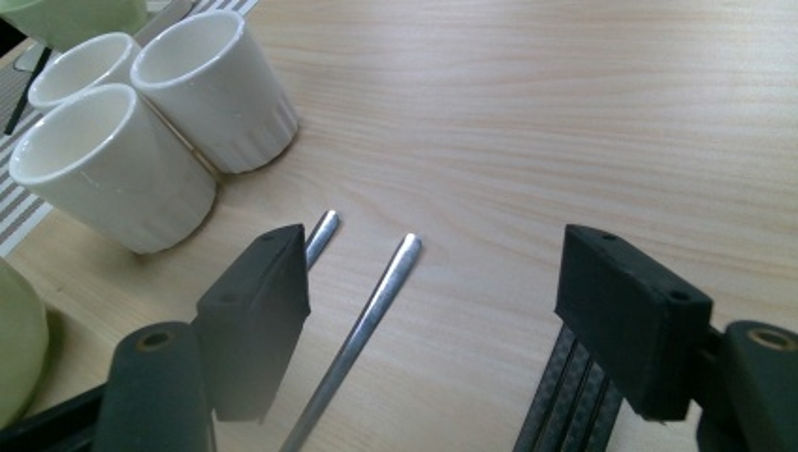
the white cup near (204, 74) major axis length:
0.085 m
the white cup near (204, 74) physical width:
0.056 m
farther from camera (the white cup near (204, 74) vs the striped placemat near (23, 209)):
the striped placemat
